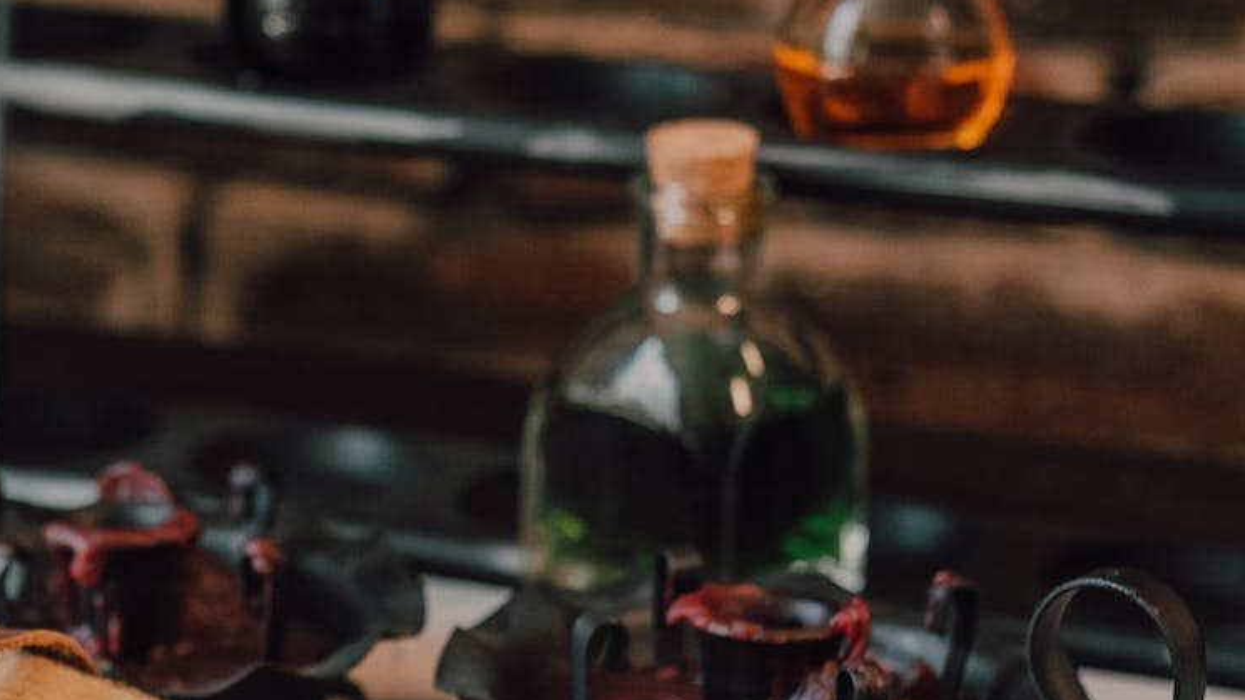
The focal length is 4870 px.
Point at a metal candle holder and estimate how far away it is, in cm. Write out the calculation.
Pixel: (787, 675)
Opposite edges: (435, 682), (1202, 664)
Size in pixels = √((1202 − 435)² + (682 − 664)²) = 767 px
Physical size ≈ 14.2 cm
Distance from the camera = focal length × physical size ÷ size in pixels = 4870 × 14.2 ÷ 767 = 90.2 cm
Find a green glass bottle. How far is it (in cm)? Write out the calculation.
Pixel: (696, 405)
Opposite edges: (640, 588), (727, 122)
Size in pixels = √((727 − 640)² + (588 − 122)²) = 474 px
Physical size ≈ 9.6 cm
Distance from the camera = focal length × physical size ÷ size in pixels = 4870 × 9.6 ÷ 474 = 98.6 cm
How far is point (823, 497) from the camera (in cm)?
98.6
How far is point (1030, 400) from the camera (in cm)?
121.1
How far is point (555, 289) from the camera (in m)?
1.247
